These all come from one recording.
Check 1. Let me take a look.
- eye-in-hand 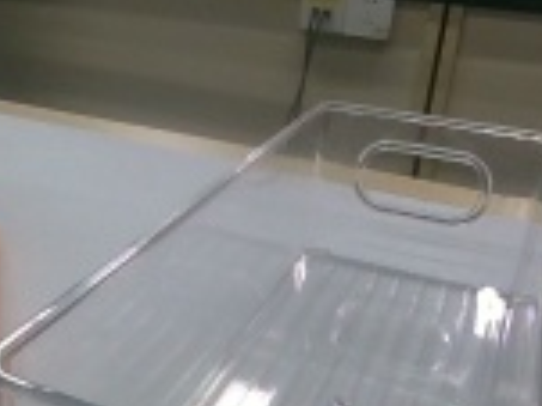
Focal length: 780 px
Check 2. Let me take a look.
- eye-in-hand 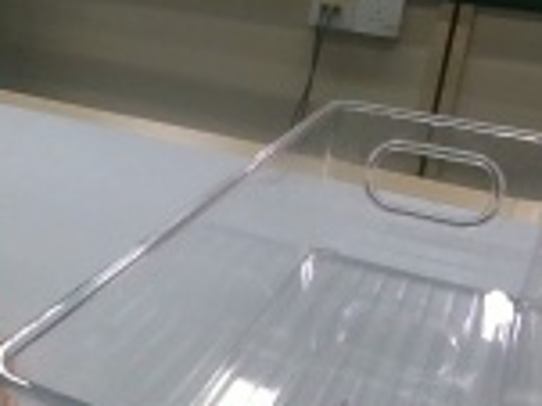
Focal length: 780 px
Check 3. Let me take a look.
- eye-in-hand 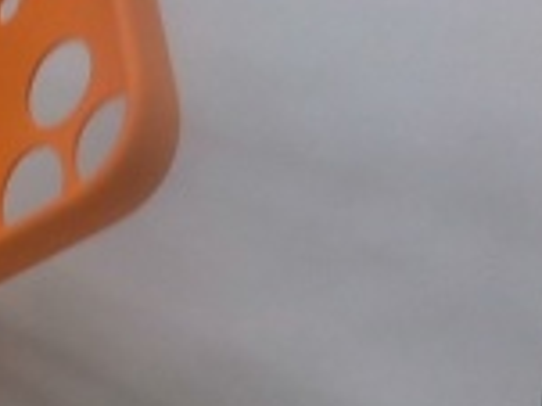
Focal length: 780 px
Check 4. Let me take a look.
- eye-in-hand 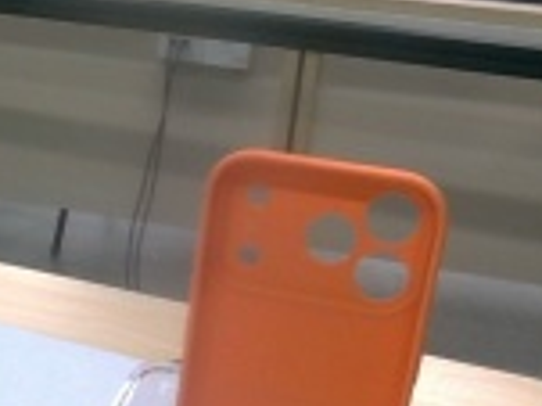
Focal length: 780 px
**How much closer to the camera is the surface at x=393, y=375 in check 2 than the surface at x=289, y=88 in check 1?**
4.3 feet

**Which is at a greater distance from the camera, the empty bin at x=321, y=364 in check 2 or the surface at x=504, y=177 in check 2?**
the surface at x=504, y=177 in check 2

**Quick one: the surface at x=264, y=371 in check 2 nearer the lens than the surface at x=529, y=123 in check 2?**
yes

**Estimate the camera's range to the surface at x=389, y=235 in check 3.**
0.7 feet

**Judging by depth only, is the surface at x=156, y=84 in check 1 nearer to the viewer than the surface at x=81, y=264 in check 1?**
no

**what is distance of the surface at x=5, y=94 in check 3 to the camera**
0.5 feet

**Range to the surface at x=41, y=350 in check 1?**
0.5 feet

